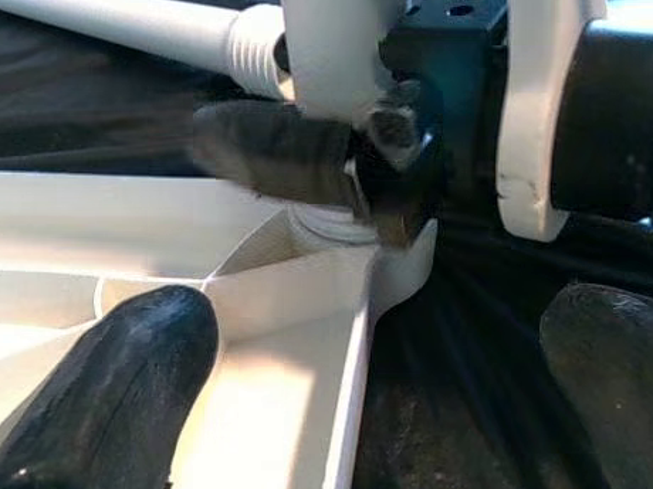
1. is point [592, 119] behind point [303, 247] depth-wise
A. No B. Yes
A.
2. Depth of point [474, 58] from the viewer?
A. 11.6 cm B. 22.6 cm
A.
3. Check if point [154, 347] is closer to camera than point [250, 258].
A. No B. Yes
B.
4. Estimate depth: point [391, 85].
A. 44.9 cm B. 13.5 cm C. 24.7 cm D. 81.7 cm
B.
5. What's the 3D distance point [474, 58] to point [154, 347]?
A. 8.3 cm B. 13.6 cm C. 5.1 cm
A.
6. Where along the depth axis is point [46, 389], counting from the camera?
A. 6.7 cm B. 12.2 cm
A.
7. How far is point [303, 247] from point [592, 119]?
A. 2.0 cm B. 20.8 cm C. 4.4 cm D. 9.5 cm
D.
